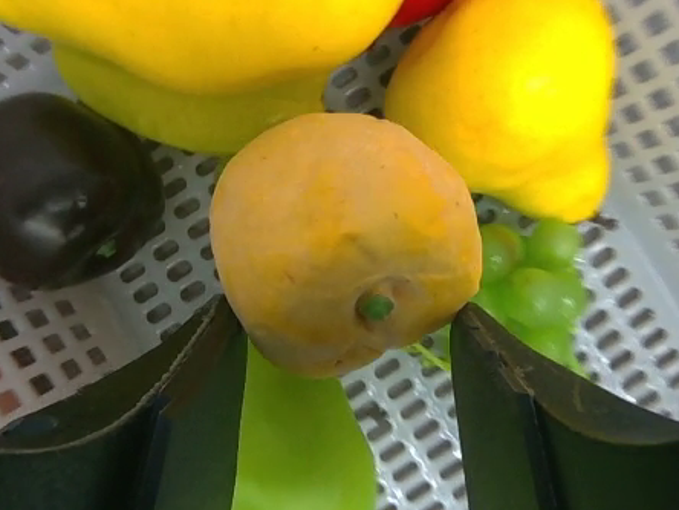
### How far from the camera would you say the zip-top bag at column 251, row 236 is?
I don't see the zip-top bag anywhere in the frame.

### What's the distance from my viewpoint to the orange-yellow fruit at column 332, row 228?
4.6 in.

